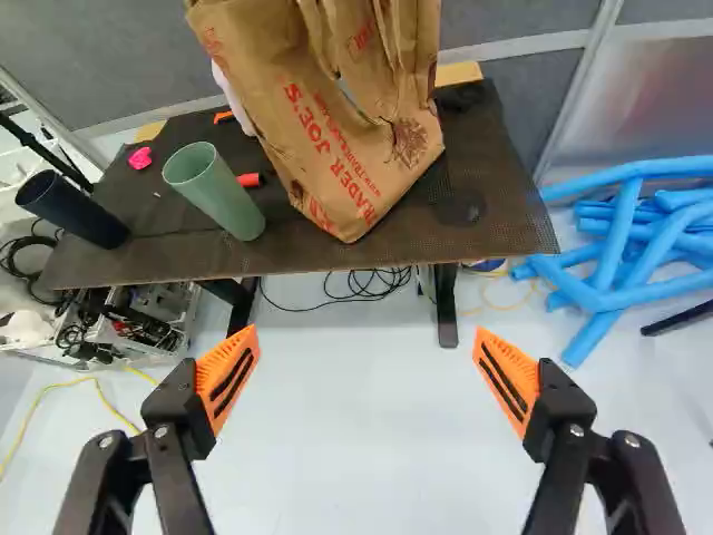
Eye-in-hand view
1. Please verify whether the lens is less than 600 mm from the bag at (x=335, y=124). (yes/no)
Yes
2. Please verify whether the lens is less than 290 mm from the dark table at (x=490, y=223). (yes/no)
No
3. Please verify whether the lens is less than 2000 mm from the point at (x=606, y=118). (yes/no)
Yes
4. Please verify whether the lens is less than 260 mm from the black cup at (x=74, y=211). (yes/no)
No
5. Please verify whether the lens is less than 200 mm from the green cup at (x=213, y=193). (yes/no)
No
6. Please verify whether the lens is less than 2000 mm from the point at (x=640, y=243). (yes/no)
Yes
